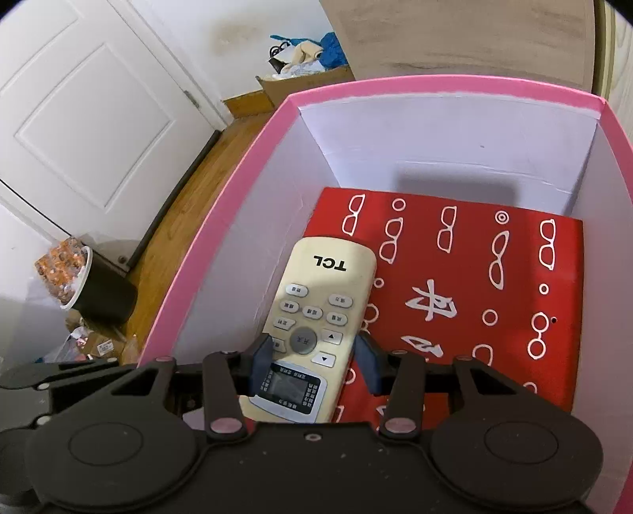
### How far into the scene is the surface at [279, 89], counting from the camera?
Roughly 0.707 m

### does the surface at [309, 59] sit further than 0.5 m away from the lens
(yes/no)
Yes

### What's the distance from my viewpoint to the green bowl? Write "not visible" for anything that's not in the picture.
not visible

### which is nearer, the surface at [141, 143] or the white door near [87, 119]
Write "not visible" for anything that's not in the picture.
The white door near [87, 119]

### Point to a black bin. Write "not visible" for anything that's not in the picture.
[103, 293]

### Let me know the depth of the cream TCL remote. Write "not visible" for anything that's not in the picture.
Roughly 0.165 m

